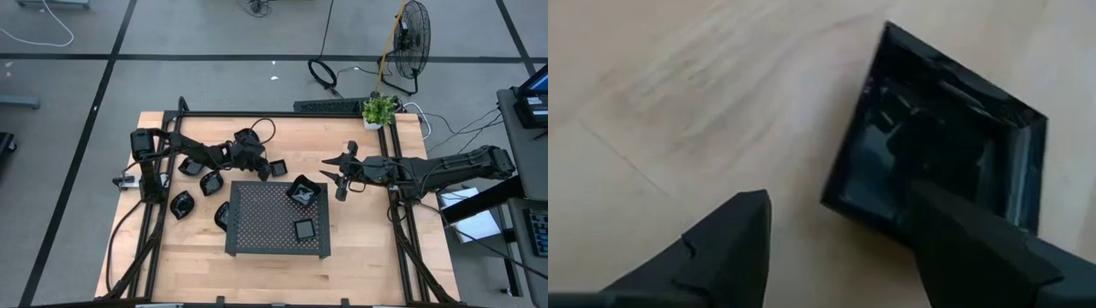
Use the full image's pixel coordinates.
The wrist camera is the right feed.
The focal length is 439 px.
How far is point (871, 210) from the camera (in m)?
0.108
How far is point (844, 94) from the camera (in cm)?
13.3
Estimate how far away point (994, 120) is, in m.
0.126
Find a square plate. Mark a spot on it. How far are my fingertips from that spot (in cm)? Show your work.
Where the fingertips would meet: at (835, 195), depth: about 11.0 cm
Square plate: at (941, 139), depth: about 12.1 cm
Forward = object depth - fingertip depth = 12.1 - 11.0 = 1.1 cm
Right of the fingertips: about 3.1 cm
Down from the fingertips: about -1.3 cm
Distance = sqrt(forward^2 + right^2 + down^2) = sqrt(1.1^2 + 3.1^2 + (-1.3)^2) = 3.5 cm
